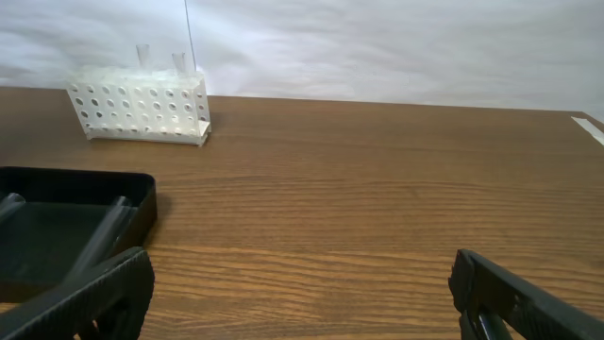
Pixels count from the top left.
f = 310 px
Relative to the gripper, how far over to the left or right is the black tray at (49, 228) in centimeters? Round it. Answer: Left by 27cm.
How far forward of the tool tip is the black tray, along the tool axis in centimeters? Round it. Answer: 14cm.
